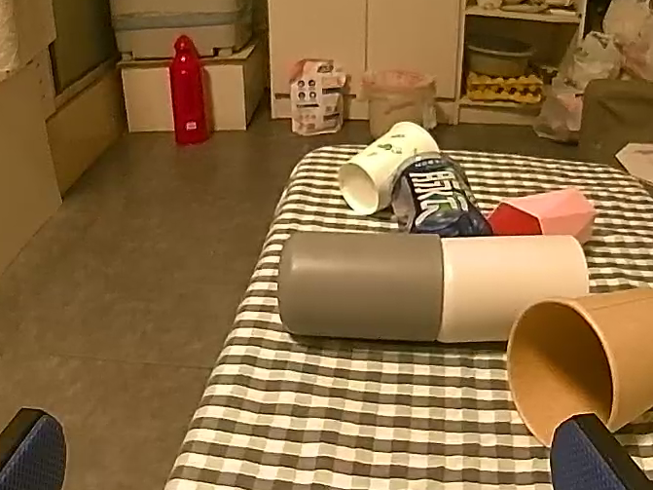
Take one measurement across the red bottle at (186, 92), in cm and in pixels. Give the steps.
Real size: about 38.1 cm
Opposite edges: (180, 36), (193, 143)
Size in pixels = sqrt((193 - 180)^2 + (143 - 36)^2) = 108 px
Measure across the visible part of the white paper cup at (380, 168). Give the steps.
Real size: about 10.2 cm
Opposite edges: (346, 203), (422, 127)
Size in pixels = sqrt((422 - 346)^2 + (203 - 127)^2) = 107 px
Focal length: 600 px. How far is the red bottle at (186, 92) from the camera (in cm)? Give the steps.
Depth = focal length * real size / size in pixels = 600 * 38.1 / 108 = 211.7 cm
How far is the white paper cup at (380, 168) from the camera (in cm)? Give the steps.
Depth = focal length * real size / size in pixels = 600 * 10.2 / 107 = 57.2 cm
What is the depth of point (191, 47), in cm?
194.7
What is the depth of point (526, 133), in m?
2.12
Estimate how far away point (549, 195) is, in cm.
45.8
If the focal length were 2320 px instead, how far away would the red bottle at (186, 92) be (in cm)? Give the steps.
Depth = focal length * real size / size in pixels = 2320 * 38.1 / 108 = 818.4 cm
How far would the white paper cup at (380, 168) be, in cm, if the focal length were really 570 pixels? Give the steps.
Depth = focal length * real size / size in pixels = 570 * 10.2 / 107 = 54.3 cm
